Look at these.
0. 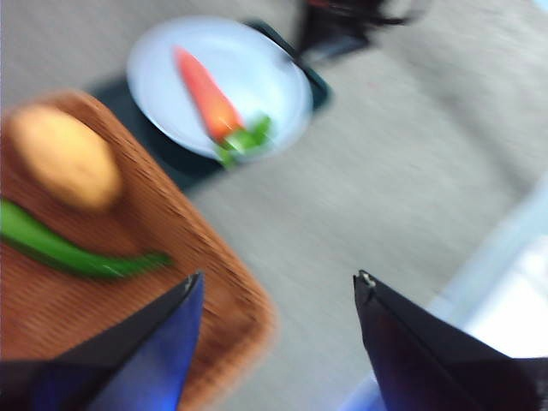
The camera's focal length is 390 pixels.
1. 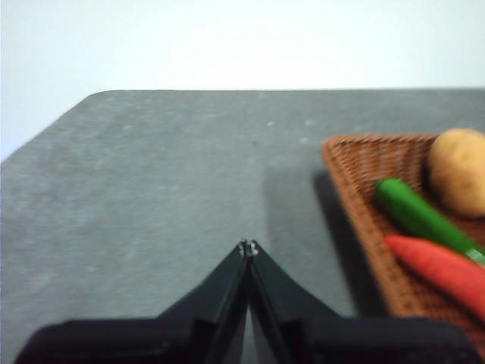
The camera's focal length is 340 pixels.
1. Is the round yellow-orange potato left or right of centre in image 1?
right
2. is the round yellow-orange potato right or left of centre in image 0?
left
